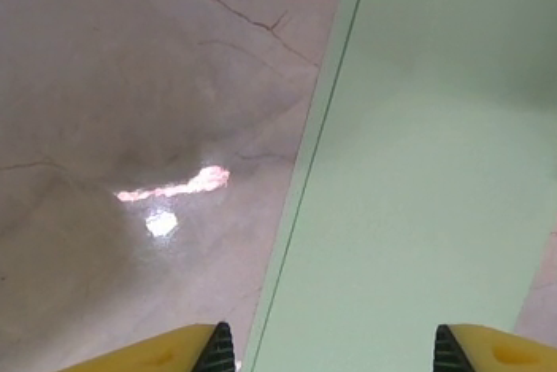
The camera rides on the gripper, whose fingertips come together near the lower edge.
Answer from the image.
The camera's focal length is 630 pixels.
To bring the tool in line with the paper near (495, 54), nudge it right.
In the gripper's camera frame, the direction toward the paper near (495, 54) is up.
